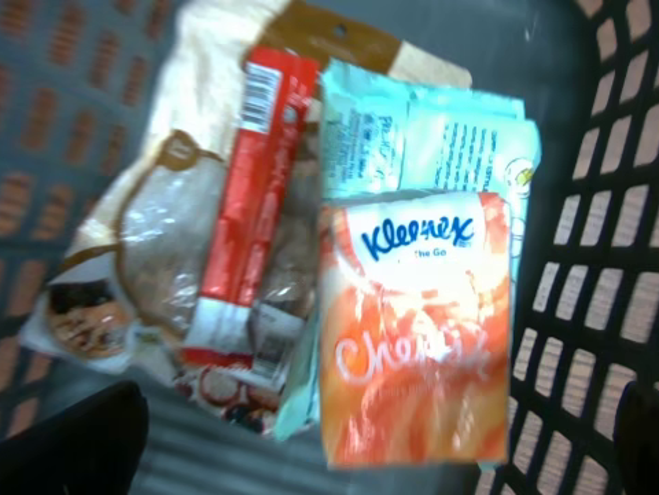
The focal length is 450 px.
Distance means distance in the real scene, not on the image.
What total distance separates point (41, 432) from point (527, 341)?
211 millimetres

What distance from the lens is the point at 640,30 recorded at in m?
0.199

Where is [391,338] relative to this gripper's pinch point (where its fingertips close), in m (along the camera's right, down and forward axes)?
(0.008, -0.010, 0.024)

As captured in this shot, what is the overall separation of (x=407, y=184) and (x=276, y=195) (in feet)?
0.317

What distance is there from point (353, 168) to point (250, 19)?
0.150m

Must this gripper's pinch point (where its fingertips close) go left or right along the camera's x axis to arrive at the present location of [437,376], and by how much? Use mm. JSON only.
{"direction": "right", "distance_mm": 21}

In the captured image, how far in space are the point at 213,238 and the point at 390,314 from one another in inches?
4.98

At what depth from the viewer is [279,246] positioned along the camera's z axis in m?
0.223

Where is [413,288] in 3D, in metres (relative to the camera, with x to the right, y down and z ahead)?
(0.023, 0.011, 0.118)

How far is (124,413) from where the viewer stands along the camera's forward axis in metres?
0.089

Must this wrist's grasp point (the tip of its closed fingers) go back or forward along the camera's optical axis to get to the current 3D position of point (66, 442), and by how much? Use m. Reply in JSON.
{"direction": "back", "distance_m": 0.022}

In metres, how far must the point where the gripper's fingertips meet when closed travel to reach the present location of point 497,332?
0.045

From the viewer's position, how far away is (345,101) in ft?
0.462

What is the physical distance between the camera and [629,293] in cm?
16.2

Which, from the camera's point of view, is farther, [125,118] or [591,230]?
[125,118]

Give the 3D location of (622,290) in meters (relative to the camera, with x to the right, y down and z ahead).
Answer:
(0.117, 0.017, 0.166)

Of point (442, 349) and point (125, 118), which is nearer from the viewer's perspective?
point (442, 349)

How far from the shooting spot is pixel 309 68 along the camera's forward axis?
22.5 cm

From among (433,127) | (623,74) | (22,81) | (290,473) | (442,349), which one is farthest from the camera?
(290,473)

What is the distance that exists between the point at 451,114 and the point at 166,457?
23.6cm

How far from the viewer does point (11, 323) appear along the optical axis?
0.210m

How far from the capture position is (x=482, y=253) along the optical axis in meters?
0.117

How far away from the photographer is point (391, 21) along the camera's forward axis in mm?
252

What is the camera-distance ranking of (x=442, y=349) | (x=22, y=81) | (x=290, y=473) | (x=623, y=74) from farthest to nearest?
1. (x=290, y=473)
2. (x=623, y=74)
3. (x=22, y=81)
4. (x=442, y=349)

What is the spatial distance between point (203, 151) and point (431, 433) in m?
0.182

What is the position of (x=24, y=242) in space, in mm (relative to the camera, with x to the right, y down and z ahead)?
(-130, -2, 203)

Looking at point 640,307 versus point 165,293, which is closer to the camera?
point 640,307
